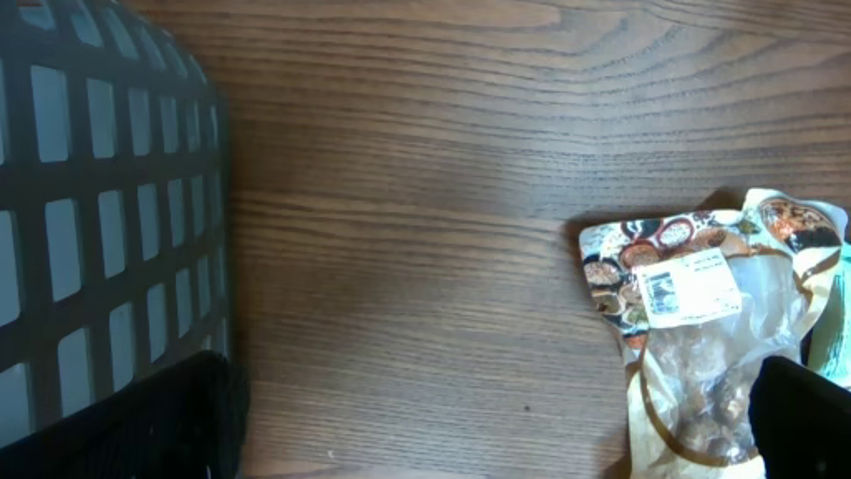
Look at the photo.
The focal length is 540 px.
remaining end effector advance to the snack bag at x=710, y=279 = 16.6 centimetres
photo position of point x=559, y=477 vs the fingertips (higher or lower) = Lower
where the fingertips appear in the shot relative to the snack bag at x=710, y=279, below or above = Below
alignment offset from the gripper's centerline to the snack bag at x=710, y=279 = Right 11.5 centimetres, then down 9.8 centimetres
